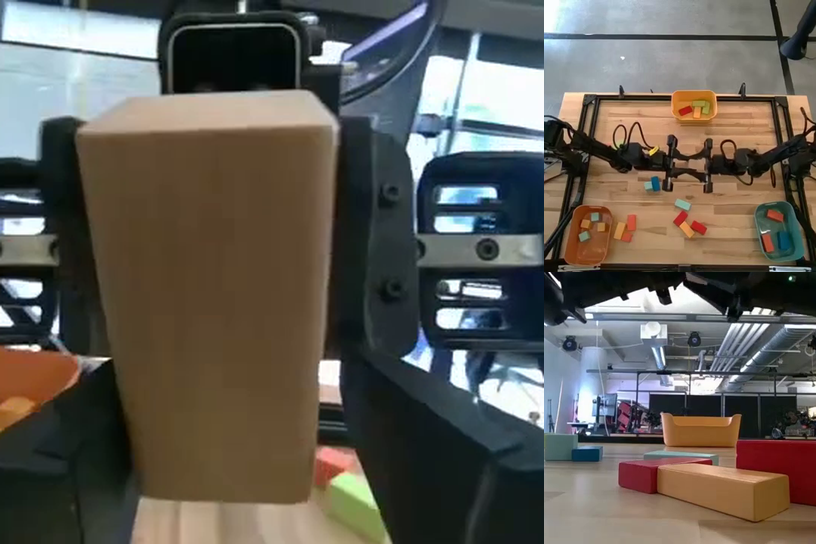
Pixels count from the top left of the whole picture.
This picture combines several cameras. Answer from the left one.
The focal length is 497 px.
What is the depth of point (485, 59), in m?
3.06
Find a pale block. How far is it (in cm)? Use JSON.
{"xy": [214, 288], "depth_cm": 7.0}
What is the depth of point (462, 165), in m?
0.14
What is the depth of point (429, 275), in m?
0.14
